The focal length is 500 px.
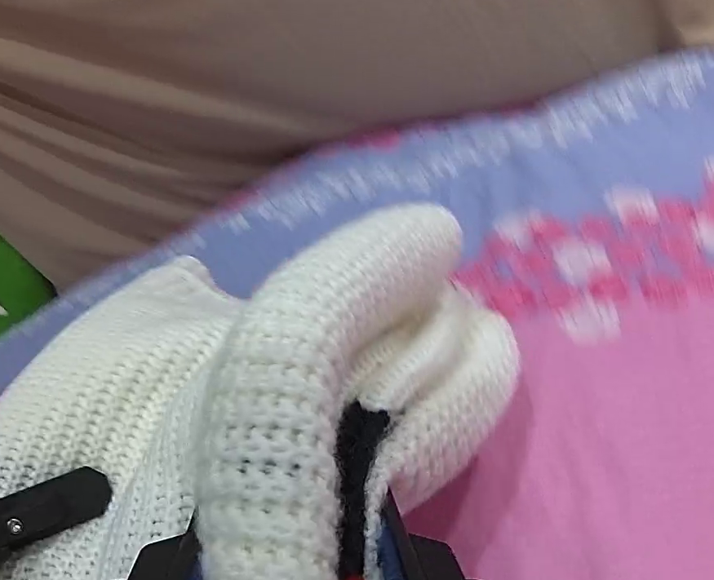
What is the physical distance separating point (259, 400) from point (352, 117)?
1.732 ft

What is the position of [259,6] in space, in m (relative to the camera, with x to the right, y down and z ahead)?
(-0.091, -0.303, 0.468)

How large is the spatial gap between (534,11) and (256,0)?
287mm

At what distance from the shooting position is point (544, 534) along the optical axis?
190 mm

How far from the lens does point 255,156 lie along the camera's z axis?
654 millimetres

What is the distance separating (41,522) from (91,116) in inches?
23.96

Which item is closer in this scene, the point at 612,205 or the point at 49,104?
the point at 612,205

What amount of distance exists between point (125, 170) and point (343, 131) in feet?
1.027

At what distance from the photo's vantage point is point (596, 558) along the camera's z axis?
171 millimetres

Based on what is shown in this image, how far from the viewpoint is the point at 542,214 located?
14.33 inches

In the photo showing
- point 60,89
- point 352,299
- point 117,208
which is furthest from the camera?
point 117,208

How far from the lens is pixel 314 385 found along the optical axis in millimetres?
107

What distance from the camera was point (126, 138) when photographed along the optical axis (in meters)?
0.625

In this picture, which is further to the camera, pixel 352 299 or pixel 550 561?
pixel 550 561

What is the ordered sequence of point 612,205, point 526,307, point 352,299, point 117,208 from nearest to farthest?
point 352,299, point 526,307, point 612,205, point 117,208

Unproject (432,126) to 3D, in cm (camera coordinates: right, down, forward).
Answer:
(9.1, -19.1, 56.8)

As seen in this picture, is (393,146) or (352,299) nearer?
(352,299)

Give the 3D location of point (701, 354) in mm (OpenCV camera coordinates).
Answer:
(186, 25, 225)

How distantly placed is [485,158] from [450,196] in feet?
0.192

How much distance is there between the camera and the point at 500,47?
493 millimetres

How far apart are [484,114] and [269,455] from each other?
21.42 inches

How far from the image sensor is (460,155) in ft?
1.589

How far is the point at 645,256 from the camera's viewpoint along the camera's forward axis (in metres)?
0.294
